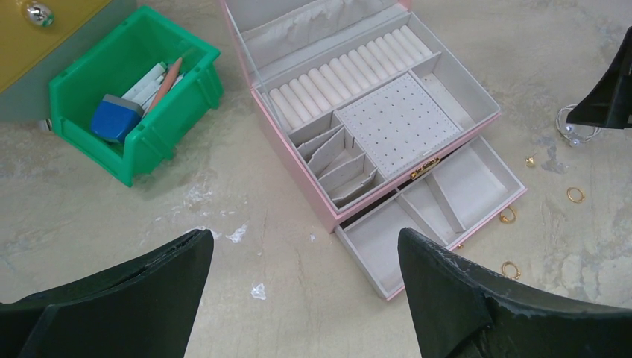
would 70cm of forward travel leave the gripper short of the green bin near (x=147, y=41)
Answer in JSON.
Answer:
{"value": false}
What's the z-distance of the pink jewelry box near (x=375, y=106) from the camera? [cm] Roughly is fine. Answer in JSON.
Answer:
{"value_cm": 36}
Please say if the pink jewelry box near (x=375, y=106) is on the left or right of the tool. Answer in JSON.
Answer:
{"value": "right"}
distance left right from fingers to the green bin near (x=147, y=41)? [cm] Roughly is fine. Answer in JSON. Use signs: + is right.
Answer:
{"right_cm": -21}
